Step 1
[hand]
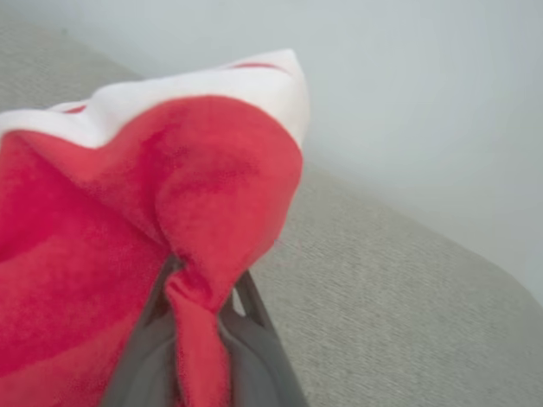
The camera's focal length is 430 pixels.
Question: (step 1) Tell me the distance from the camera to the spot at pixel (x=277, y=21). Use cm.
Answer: Measured from the camera, the spot at pixel (x=277, y=21) is 37.4 centimeters away.

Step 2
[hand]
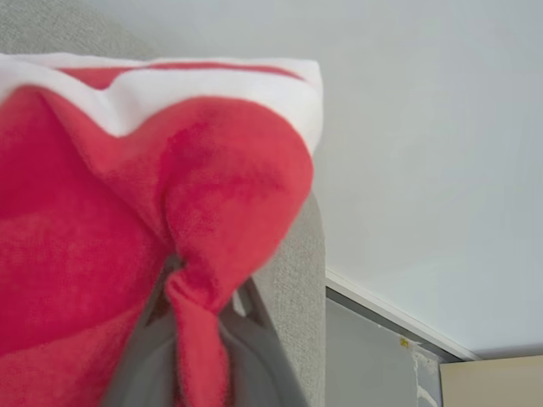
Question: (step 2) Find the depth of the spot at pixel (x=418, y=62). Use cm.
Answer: Seen from the camera, the spot at pixel (x=418, y=62) lies at a depth of 37.0 centimeters.

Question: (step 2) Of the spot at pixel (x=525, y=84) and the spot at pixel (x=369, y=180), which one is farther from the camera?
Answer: When the spot at pixel (x=369, y=180) and the spot at pixel (x=525, y=84) are compared by camera distance, the farther is the spot at pixel (x=369, y=180).

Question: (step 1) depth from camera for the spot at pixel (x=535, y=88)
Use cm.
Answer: The camera is separated from the spot at pixel (x=535, y=88) by 37.5 centimeters.

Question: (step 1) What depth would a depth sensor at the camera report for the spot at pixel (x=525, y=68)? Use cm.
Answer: The camera depth at the spot at pixel (x=525, y=68) is 36.6 centimeters.

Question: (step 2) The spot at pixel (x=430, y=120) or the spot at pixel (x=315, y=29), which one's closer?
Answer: The spot at pixel (x=315, y=29) and the spot at pixel (x=430, y=120) differ in depth, and the closer of them is the spot at pixel (x=315, y=29).

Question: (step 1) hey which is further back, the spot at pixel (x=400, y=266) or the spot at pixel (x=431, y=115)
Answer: When the spot at pixel (x=400, y=266) and the spot at pixel (x=431, y=115) are compared by camera distance, the farther is the spot at pixel (x=431, y=115).

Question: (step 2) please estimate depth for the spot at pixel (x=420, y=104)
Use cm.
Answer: The photo places the spot at pixel (x=420, y=104) at a depth of 40.1 centimeters.

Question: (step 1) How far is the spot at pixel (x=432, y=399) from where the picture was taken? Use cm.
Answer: The depth of the spot at pixel (x=432, y=399) is 20.9 centimeters.

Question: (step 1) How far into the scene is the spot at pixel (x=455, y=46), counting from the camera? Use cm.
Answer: The spot at pixel (x=455, y=46) lies at roughly 36.5 centimeters from the camera.

